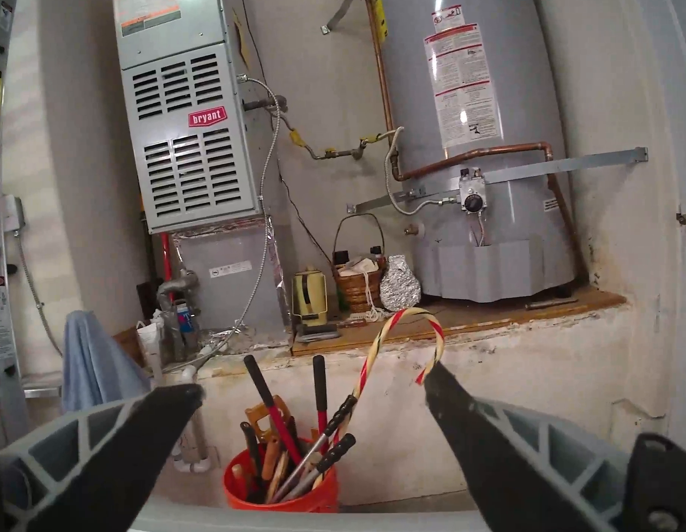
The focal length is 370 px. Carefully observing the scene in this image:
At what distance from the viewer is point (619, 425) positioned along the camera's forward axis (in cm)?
115.3

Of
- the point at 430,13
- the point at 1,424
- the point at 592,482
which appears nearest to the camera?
the point at 592,482

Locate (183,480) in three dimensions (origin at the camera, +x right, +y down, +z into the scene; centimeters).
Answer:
(-55.5, 75.3, 114.4)

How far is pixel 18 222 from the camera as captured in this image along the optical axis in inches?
38.84

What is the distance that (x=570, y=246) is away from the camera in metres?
1.277

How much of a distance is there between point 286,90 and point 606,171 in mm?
1399

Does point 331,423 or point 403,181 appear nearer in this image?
point 331,423

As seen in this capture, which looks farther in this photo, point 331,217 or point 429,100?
point 331,217

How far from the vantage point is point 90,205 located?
1.198m

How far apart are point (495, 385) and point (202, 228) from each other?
106.3 centimetres

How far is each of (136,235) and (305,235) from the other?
30.89 inches

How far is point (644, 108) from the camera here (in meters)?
0.960

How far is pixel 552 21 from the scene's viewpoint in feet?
4.134

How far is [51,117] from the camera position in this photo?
102.8 centimetres

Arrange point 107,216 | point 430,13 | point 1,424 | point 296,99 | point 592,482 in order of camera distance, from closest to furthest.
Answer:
1. point 592,482
2. point 1,424
3. point 430,13
4. point 107,216
5. point 296,99

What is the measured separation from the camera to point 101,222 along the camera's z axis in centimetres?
124.6

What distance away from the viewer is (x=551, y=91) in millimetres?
1236

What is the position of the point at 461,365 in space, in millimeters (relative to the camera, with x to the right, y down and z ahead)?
(377, 307, 1133)

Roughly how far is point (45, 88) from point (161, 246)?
2.452 ft

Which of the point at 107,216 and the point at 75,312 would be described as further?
the point at 107,216

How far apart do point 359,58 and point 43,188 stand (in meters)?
1.472

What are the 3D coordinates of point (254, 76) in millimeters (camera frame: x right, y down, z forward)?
(-324, -717, 1338)

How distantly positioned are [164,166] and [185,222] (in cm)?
17.9
